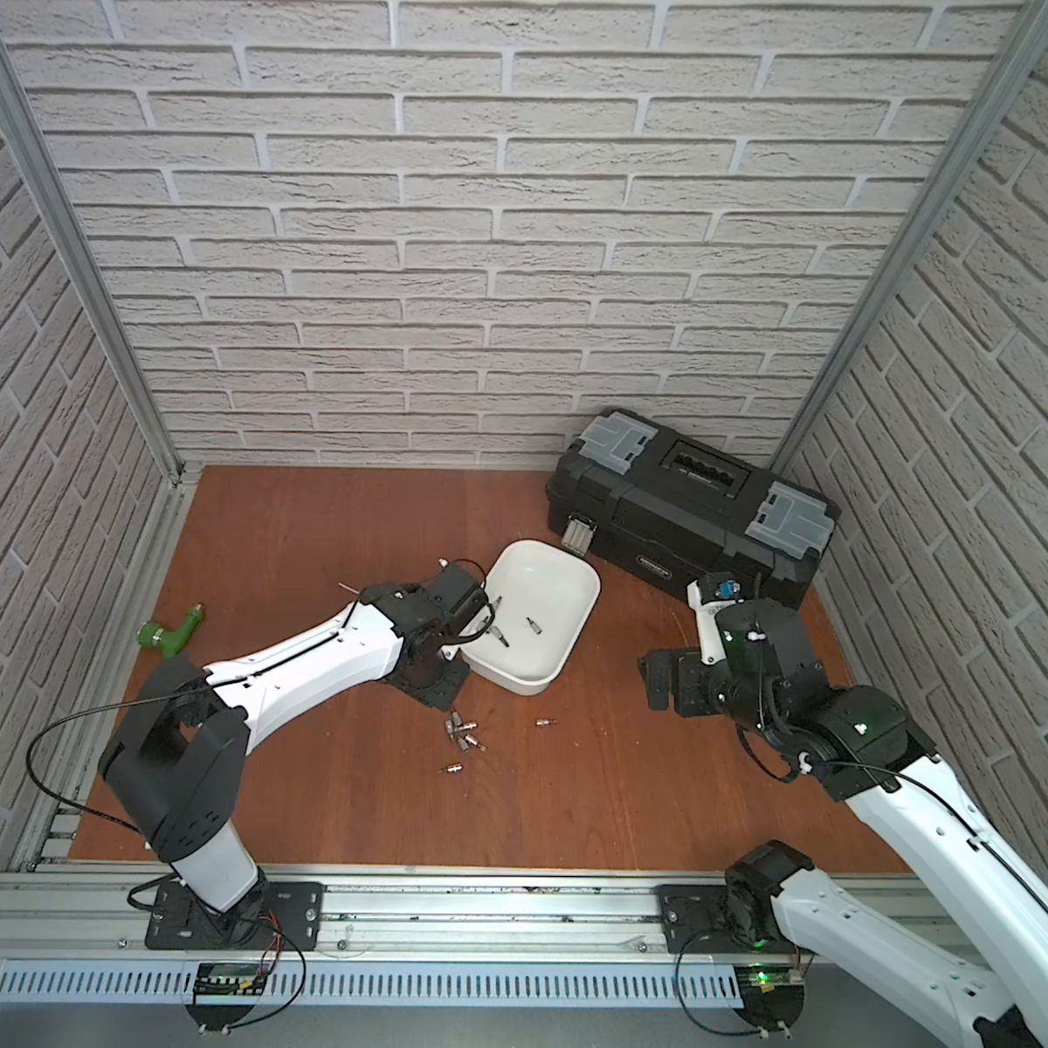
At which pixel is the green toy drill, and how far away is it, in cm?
(175, 644), 97.2 cm
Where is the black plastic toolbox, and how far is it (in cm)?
(766, 538), 90.1 cm
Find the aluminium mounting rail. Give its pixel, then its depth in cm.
(367, 916), 76.6 cm
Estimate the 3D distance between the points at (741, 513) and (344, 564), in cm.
63.6
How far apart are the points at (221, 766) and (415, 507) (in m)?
0.771
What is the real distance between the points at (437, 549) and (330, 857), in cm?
50.5
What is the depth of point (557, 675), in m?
0.893
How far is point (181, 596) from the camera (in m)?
1.046
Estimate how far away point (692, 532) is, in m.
0.923
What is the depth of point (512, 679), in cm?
88.2
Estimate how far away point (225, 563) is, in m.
1.087
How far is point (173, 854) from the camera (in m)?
0.449
